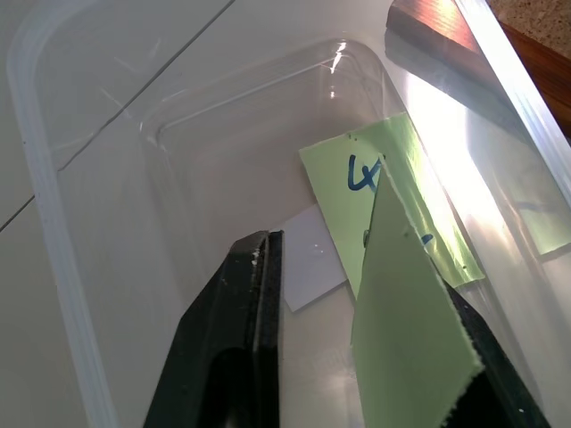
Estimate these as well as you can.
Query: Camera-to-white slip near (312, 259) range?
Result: Somewhere near 0.150 m.
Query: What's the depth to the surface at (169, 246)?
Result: Roughly 0.156 m from the viewpoint.
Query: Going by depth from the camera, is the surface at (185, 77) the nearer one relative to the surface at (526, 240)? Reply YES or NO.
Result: NO
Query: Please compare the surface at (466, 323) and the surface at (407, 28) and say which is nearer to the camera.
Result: The surface at (466, 323) is nearer the lens.
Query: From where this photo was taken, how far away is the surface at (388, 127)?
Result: 0.153 m.
